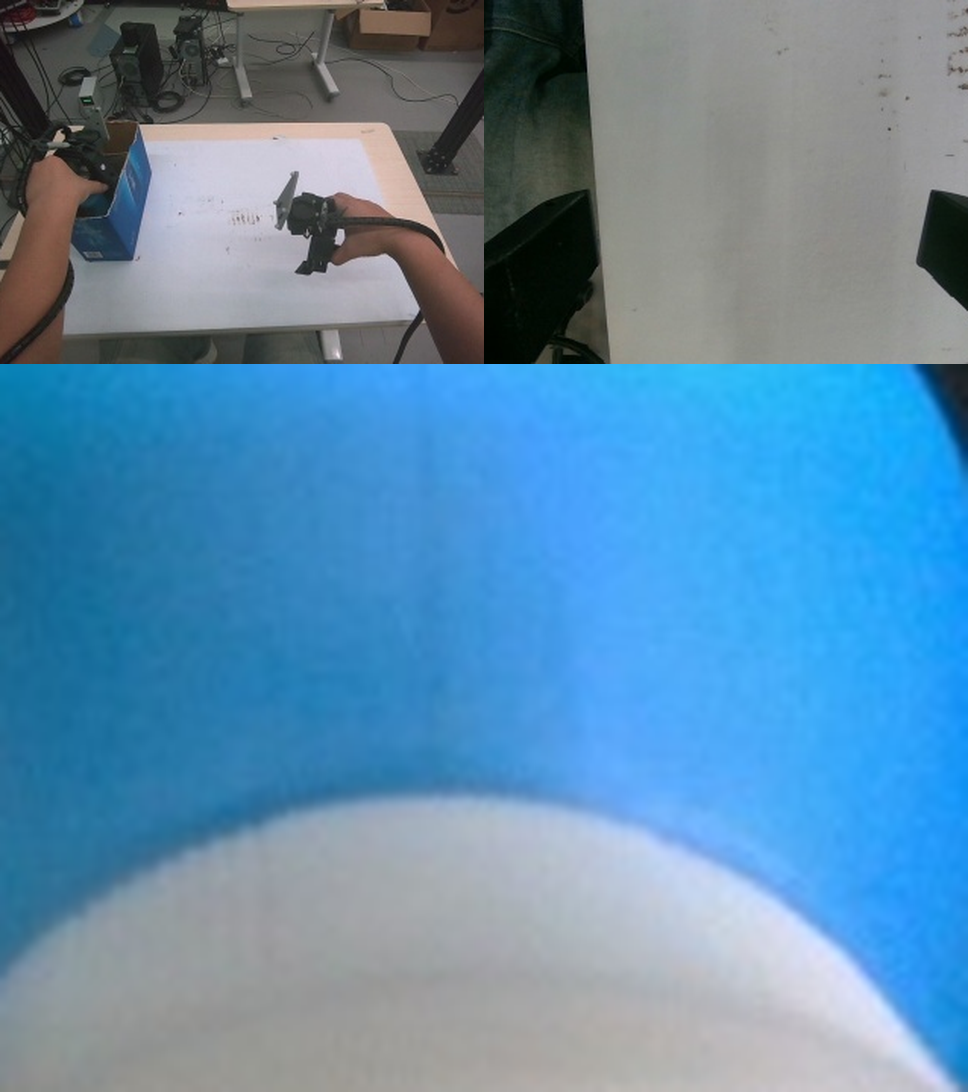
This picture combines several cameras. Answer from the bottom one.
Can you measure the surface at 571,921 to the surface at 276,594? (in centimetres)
2 cm

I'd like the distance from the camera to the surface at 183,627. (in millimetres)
65 mm

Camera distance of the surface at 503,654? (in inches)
3 in

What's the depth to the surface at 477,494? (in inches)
3 in

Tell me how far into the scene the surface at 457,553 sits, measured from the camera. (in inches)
3 in

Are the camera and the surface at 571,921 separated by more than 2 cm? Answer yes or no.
Yes

